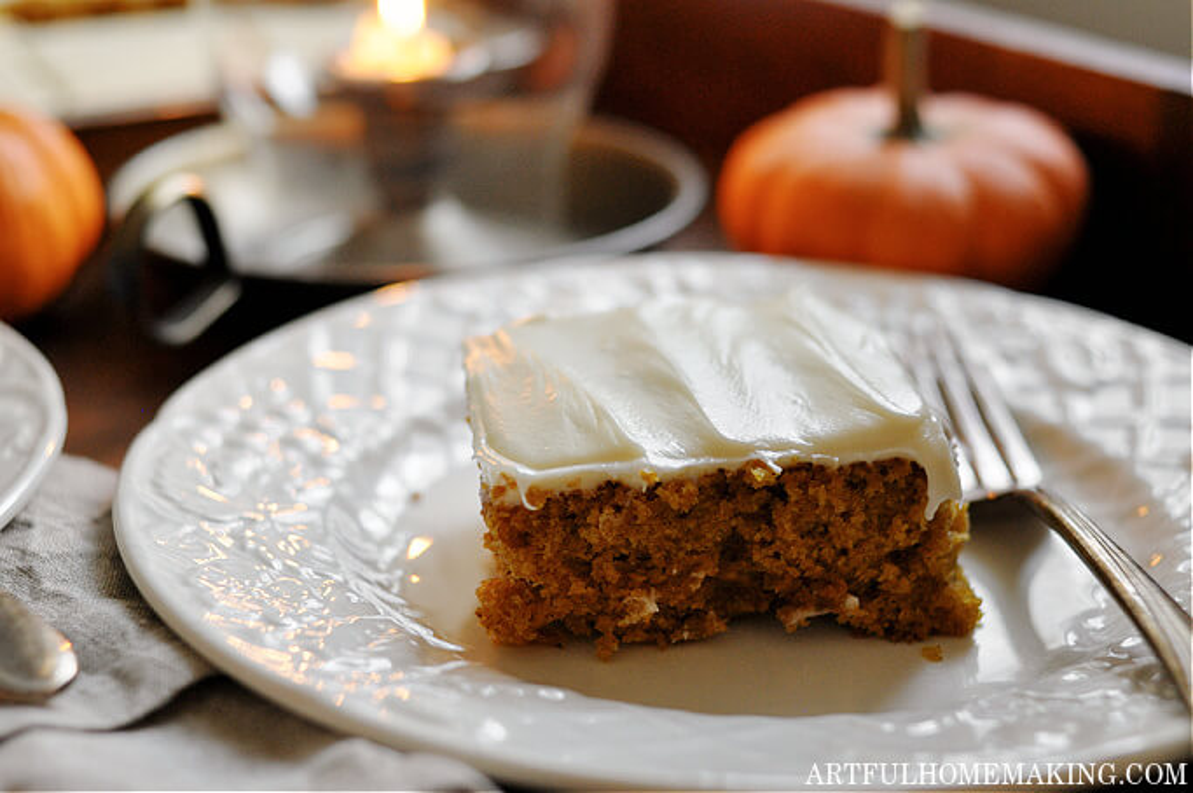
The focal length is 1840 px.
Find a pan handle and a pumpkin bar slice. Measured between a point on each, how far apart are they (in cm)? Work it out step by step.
Pan handle: pixel (142, 269), depth ≈ 32.3 cm
Pumpkin bar slice: pixel (710, 477), depth ≈ 25.0 cm
Difference across the image ≈ 10.1 cm
Depth difference = 32.3 - 25.0 = 7.3 cm
Straight-line distance = √(difference across the image² + depth difference²) = √(10.1² + 7.3²) = 12.5 cm
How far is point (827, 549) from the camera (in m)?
0.256
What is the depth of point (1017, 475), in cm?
27.3
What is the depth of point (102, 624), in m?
0.240
